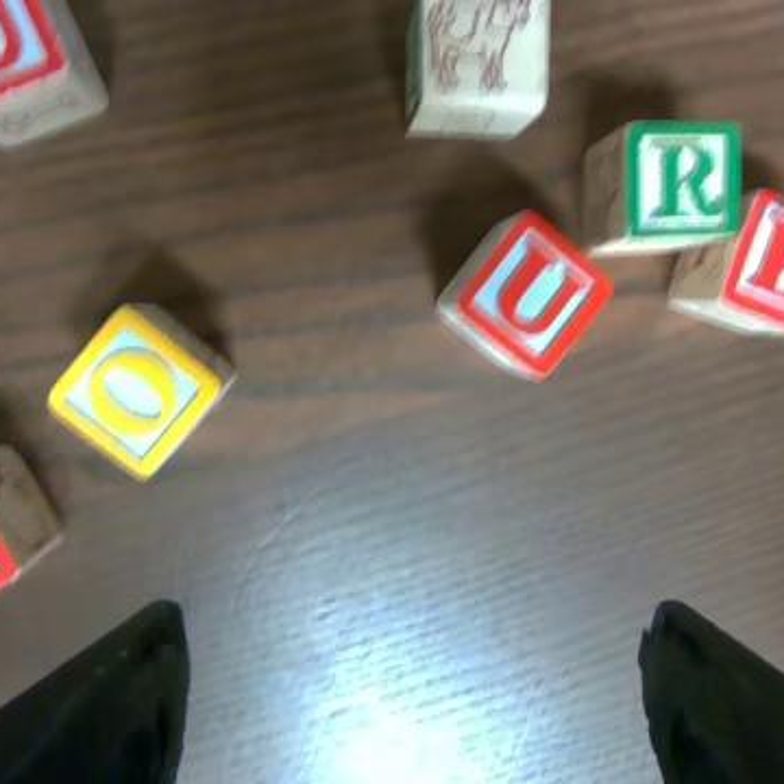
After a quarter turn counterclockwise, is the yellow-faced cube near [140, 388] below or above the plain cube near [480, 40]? below
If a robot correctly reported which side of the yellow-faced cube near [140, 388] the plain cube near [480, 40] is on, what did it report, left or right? right
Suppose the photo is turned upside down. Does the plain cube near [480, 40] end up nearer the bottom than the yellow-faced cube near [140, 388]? yes
